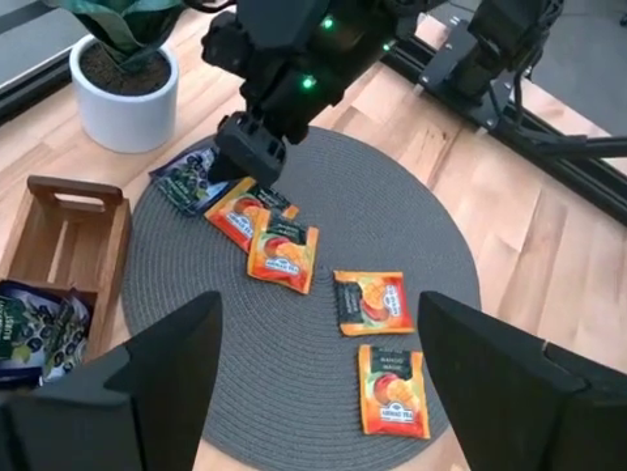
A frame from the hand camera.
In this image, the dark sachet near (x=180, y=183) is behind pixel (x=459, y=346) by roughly 329 millimeters.
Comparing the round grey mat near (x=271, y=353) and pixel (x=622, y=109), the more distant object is pixel (x=622, y=109).
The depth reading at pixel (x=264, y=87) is 334 millimeters.
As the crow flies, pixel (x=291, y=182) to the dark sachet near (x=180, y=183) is 120 millimeters.
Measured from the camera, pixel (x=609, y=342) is 510 millimeters away.
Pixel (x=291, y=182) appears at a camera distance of 467 millimeters.
